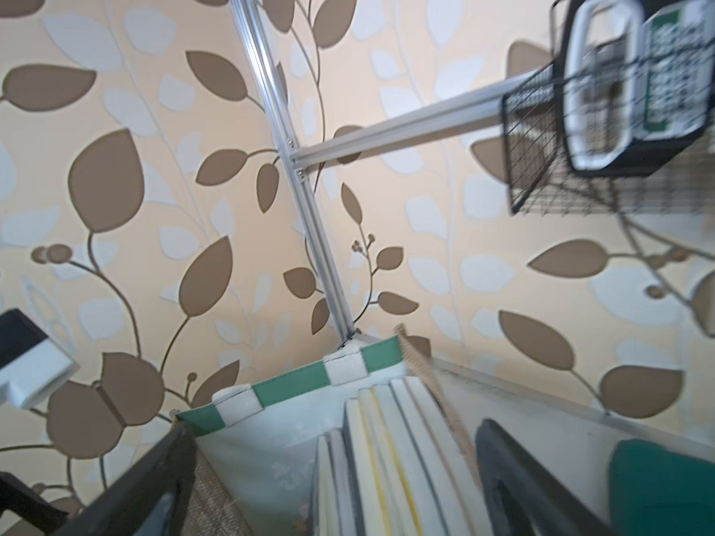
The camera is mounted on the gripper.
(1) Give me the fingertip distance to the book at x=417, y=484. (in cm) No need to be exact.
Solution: The gap is 17 centimetres.
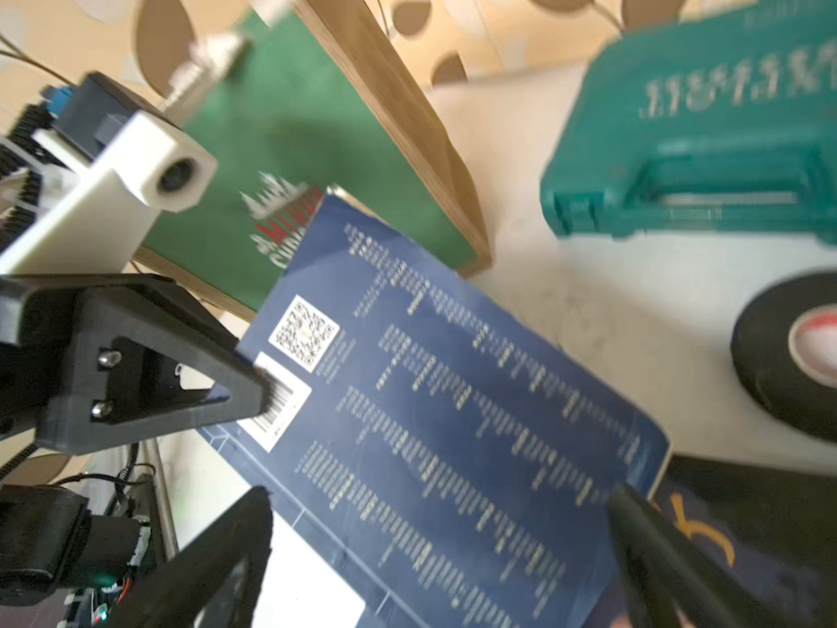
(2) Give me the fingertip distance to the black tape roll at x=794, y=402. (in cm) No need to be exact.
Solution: The gap is 21 centimetres.
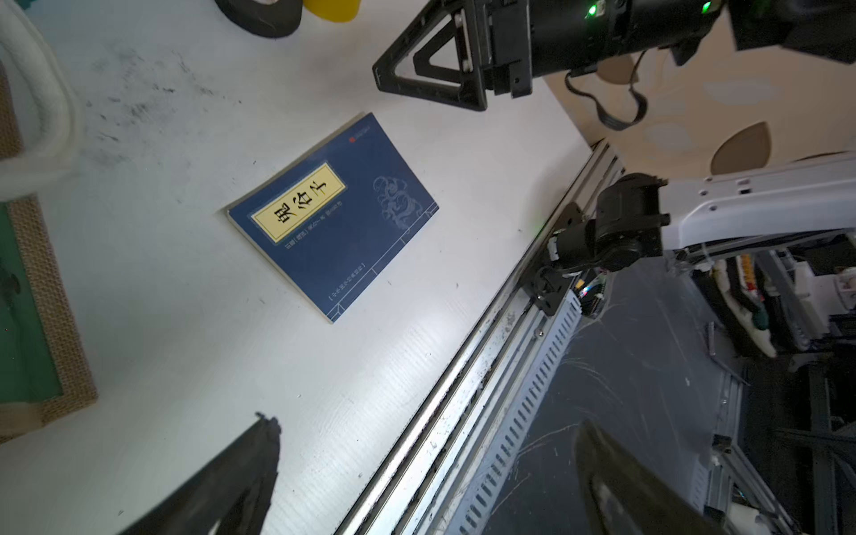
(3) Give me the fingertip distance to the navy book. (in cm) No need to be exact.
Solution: The gap is 25 centimetres.
